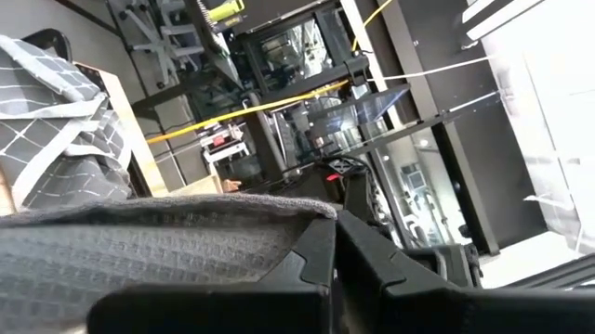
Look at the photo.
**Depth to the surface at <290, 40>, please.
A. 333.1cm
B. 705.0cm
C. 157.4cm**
A.

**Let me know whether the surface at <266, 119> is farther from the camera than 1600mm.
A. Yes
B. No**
B.

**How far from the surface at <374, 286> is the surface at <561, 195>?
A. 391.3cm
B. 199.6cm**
A.

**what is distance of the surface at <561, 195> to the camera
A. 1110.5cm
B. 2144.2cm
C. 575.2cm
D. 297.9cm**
D.

